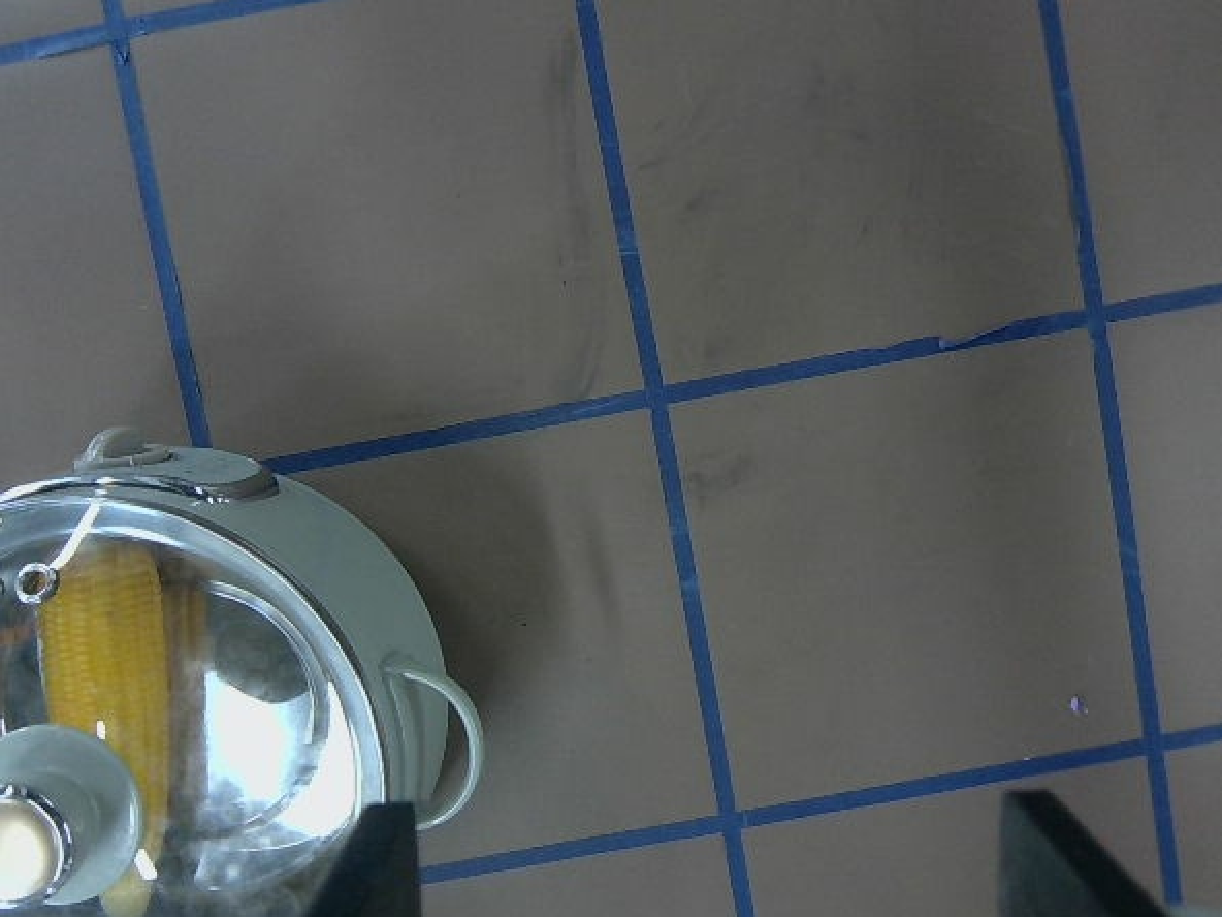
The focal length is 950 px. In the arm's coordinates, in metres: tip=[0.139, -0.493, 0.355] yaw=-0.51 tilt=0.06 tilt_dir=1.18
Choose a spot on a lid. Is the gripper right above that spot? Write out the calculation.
Lid: pixel (174, 752)
Going straight down, the gripper lands at: (660, 551)
Gap right in the picture ~ -0.202 m
Gap up in the picture ~ -0.063 m
Picture right, in the arm's axes = (cos(yaw), sin(yaw)) = (cos(-0.51), sin(-0.51)) = (0.873, -0.488)
Picture up, in the arm's axes = (-sin(yaw), cos(yaw)) = (0.488, 0.873)
Move = gap right * picture right + gap up * picture up = -0.202 * (0.873, -0.488) + (-0.063) * (0.488, 0.873) = (-0.207, 0.044) m
Target = tip + move = (0.139, -0.493) + (-0.207, 0.044) = (-0.068, -0.449) m
Distance to move = sqrt((-0.207)**2 + 0.044**2) = 0.212 m
Lined up (within 0.02 m)? 0.212 >= 0.02, so no
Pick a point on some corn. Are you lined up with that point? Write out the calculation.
Corn: pixel (100, 628)
Going straight down, the gripper lands at: (660, 551)
Gap right in the picture ~ -0.229 m
Gap up in the picture ~ -0.011 m
Picture right, in the arm's axes = (cos(yaw), sin(yaw)) = (cos(-0.51), sin(-0.51)) = (0.873, -0.488)
Picture up, in the arm's axes = (-sin(yaw), cos(yaw)) = (0.488, 0.873)
Move = gap right * picture right + gap up * picture up = -0.229 * (0.873, -0.488) + (-0.011) * (0.488, 0.873) = (-0.205, 0.102) m
Target = tip + move = (0.139, -0.493) + (-0.205, 0.102) = (-0.066, -0.391) m
Distance to move = sqrt((-0.205)**2 + 0.102**2) = 0.229 m
Lined up (within 0.02 m)? 0.229 >= 0.02, so no
